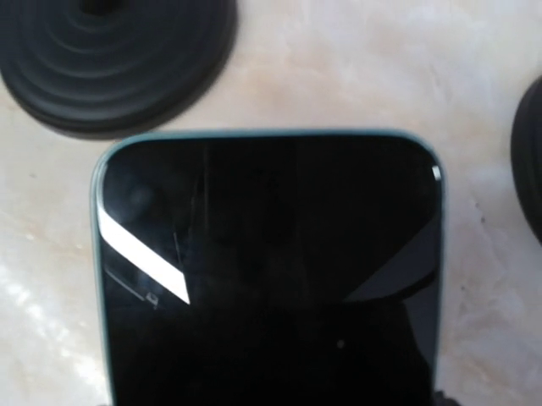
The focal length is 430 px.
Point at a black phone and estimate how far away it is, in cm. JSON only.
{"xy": [268, 260], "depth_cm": 8.6}
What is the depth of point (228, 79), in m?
0.180
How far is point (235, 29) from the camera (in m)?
0.180
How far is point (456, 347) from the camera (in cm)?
16.6
